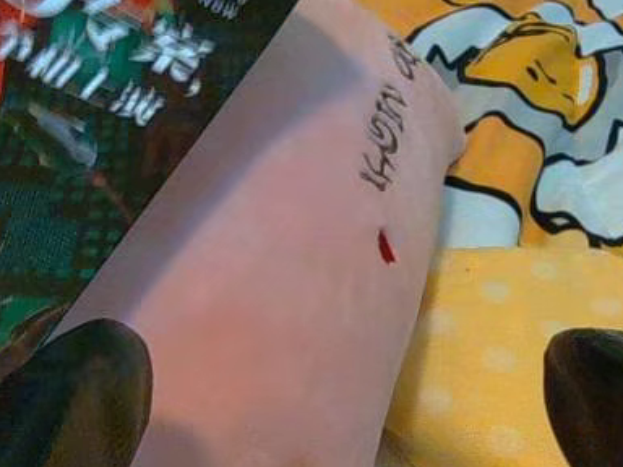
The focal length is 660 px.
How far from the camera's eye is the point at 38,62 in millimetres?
140

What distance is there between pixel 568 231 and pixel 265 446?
0.709 ft

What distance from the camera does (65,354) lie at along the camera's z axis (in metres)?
0.082

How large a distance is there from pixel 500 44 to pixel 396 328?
0.294 m

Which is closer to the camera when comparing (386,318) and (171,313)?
(171,313)

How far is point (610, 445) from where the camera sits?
0.283 feet

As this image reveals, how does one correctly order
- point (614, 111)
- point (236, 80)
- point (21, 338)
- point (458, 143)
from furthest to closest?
point (614, 111), point (458, 143), point (236, 80), point (21, 338)

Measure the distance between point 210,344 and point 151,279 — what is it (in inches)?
0.72

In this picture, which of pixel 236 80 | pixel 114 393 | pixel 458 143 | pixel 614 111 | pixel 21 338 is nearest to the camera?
pixel 114 393

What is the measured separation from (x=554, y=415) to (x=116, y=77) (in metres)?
0.110

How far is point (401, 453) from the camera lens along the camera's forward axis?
0.730 ft

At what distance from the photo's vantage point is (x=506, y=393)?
0.212 meters

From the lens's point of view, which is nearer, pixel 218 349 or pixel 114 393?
pixel 114 393

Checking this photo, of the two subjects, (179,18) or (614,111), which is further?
(614,111)

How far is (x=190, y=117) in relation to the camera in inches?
5.76

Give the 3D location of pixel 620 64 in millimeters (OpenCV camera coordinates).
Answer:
(197, -107, 434)

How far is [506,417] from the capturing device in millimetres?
207

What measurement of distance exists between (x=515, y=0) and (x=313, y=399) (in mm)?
440

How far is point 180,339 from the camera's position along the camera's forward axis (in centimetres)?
13.1

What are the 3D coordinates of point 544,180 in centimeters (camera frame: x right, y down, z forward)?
(11.6, -2.6, 33.5)

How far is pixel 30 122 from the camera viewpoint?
0.133 m

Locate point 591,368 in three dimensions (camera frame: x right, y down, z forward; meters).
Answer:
(0.040, 0.019, 0.093)

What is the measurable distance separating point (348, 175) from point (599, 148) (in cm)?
22.7
